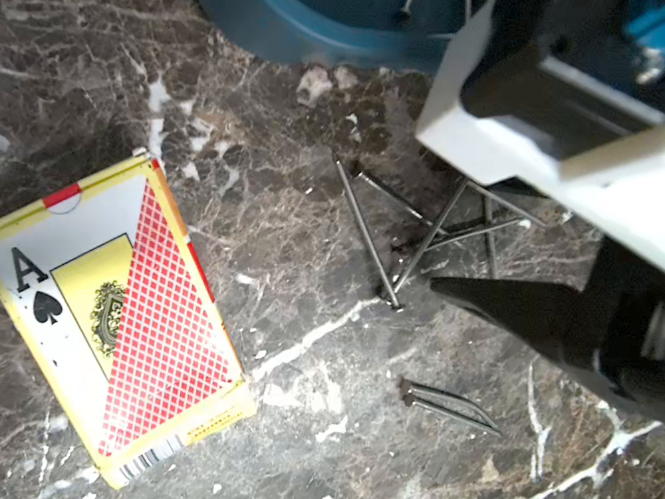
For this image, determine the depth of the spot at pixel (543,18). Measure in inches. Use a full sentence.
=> The spot at pixel (543,18) has a depth from the camera of 3.8 inches.
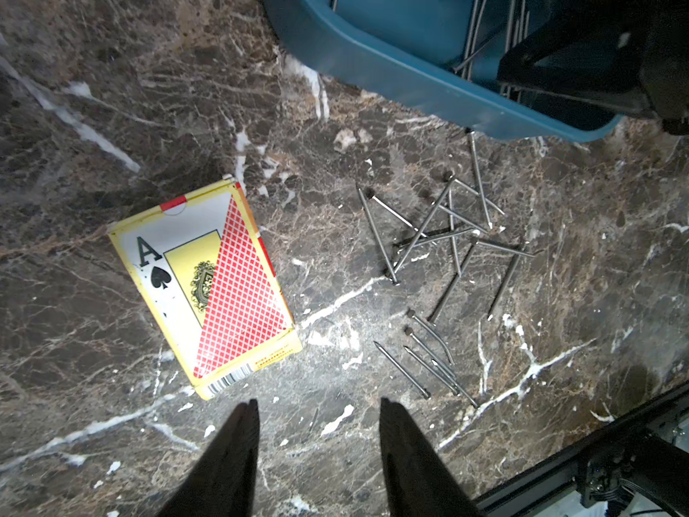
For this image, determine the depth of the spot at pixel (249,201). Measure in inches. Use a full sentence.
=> The spot at pixel (249,201) has a depth from the camera of 6.8 inches.
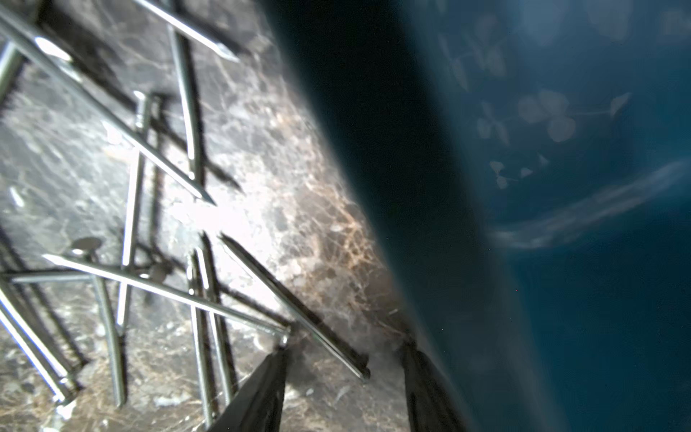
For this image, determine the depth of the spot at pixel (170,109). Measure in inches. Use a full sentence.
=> The spot at pixel (170,109) has a depth from the camera of 2.8 inches.
